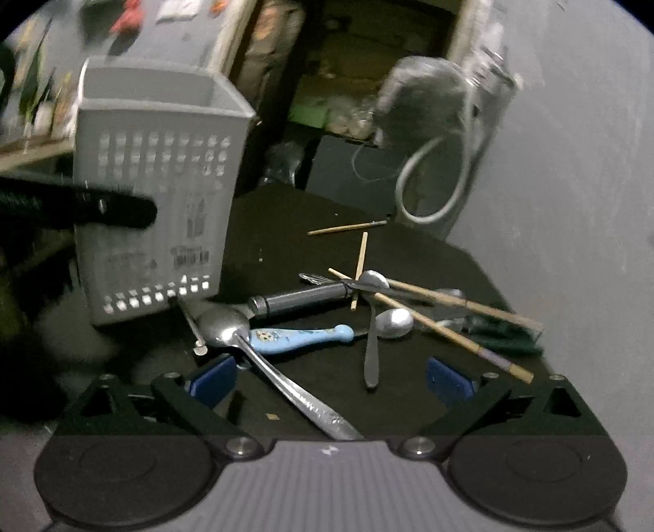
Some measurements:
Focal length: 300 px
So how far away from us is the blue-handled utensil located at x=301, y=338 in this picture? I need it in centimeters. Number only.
21.7
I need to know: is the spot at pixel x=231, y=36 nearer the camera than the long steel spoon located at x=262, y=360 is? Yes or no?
No
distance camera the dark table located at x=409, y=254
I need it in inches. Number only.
19.3
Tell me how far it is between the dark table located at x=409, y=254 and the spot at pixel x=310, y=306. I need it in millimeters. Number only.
279
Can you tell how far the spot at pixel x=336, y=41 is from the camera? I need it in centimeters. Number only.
161.5
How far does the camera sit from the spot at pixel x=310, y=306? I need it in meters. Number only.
0.265
